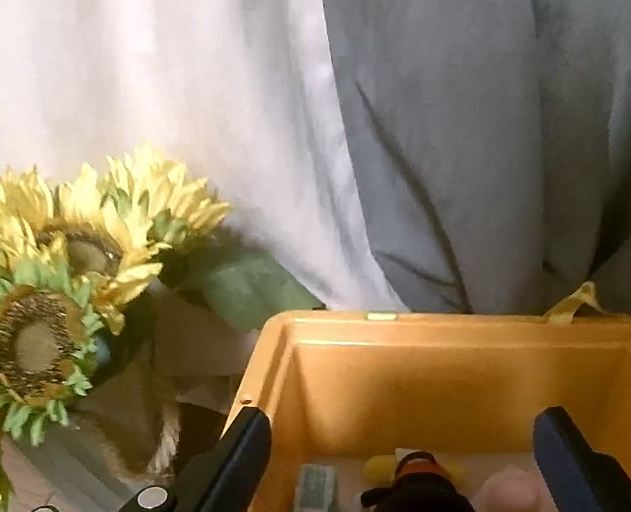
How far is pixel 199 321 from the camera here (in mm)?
355

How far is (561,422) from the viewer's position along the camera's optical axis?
85mm

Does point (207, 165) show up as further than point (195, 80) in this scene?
Yes

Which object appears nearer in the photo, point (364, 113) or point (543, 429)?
point (543, 429)

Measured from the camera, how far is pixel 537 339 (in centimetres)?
26.8

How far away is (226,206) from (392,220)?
0.538ft

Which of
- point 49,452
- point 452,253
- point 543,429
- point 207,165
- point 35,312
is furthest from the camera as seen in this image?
point 452,253

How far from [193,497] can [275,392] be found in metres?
0.167

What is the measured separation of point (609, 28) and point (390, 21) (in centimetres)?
15.2

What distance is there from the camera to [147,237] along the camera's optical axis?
0.693ft

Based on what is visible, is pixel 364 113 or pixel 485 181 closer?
pixel 485 181

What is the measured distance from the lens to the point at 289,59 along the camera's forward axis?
0.962ft

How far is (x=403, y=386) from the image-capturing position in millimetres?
292

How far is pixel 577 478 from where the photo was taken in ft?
0.226

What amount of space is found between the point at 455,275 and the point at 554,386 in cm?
12.4

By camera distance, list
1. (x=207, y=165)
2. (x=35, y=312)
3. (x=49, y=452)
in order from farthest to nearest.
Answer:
(x=207, y=165)
(x=49, y=452)
(x=35, y=312)

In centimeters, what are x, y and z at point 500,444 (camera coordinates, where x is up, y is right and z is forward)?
(-15.5, 14.9, 30.2)

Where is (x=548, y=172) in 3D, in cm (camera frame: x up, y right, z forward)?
(6.3, 16.1, 26.6)

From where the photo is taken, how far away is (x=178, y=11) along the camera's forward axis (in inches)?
9.64

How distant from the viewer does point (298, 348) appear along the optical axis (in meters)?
0.290

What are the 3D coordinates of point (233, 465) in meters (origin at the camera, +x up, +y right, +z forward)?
(-0.046, -0.020, 0.087)

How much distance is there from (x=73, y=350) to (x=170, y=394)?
12.7 cm

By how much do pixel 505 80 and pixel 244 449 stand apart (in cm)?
24.2
